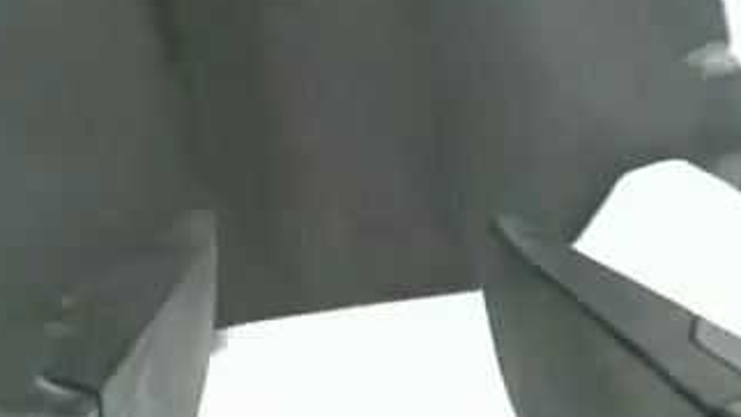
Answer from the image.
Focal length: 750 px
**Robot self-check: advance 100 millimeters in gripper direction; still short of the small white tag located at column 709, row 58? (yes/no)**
No.

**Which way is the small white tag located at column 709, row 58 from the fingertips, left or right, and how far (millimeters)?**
right: 72

